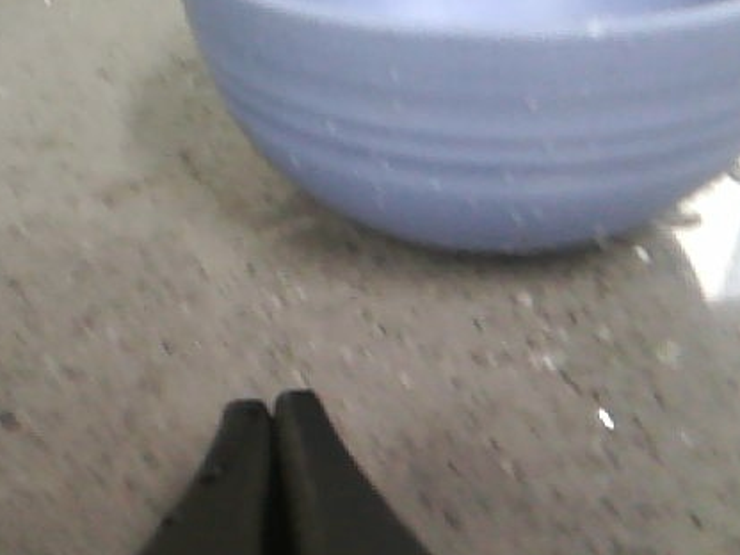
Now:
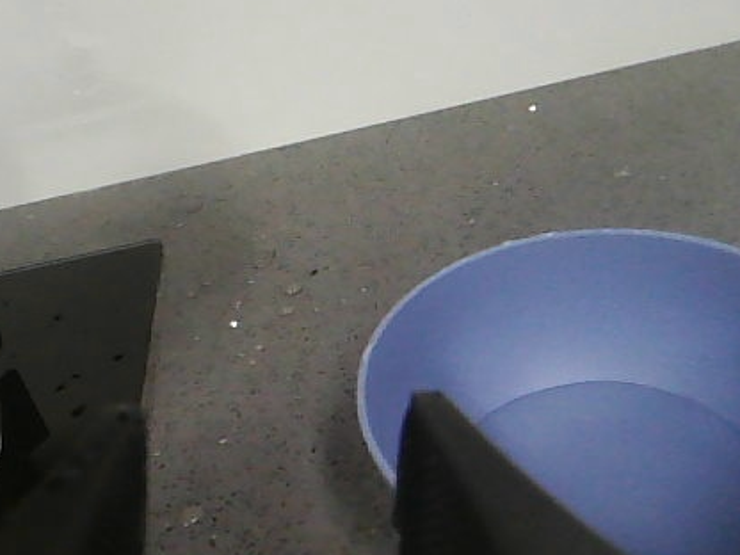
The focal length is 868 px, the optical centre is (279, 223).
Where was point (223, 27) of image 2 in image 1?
out of view
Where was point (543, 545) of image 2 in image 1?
on the gripper
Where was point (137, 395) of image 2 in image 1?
out of view
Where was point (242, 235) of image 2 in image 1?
out of view
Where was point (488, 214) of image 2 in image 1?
out of view
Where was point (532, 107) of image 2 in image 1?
out of view
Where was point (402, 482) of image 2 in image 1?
on the gripper
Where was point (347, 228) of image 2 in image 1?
out of view
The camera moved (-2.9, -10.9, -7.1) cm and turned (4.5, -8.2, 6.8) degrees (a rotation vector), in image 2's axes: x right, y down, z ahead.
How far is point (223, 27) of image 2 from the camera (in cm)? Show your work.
Match in image 1: out of view, so can't triangulate
Depth by eye ≈ 58.3 cm
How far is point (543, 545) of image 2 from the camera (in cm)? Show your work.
Match in image 1: it moves with the camera, so can't triangulate
Depth by eye ≈ 7.8 cm
